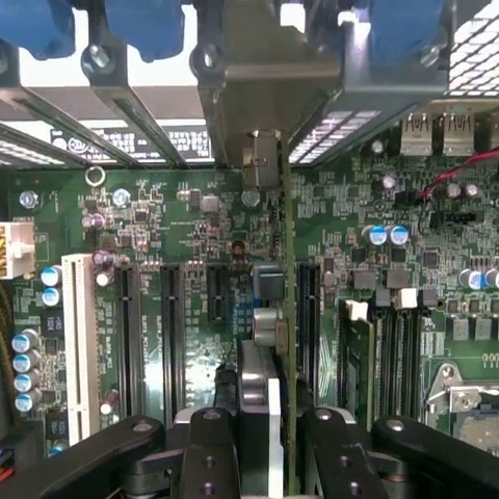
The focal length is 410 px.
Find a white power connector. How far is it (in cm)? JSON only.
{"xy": [19, 233], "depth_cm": 17.0}
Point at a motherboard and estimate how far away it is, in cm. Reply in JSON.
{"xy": [431, 300], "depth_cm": 17.1}
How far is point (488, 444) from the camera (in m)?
0.193
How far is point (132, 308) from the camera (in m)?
0.186
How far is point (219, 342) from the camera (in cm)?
18.9
